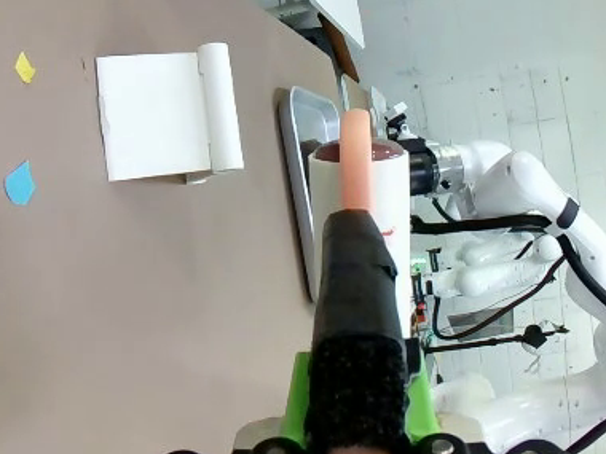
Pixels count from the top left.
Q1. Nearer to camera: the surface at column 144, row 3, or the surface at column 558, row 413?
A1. the surface at column 144, row 3

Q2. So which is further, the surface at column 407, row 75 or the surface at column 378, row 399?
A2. the surface at column 407, row 75

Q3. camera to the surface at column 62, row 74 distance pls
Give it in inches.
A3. 15.7 inches

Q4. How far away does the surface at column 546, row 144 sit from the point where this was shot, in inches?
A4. 155.0 inches

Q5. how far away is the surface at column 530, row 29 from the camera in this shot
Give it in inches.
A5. 154.4 inches

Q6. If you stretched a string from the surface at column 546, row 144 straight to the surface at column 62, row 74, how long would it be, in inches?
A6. 160.0 inches

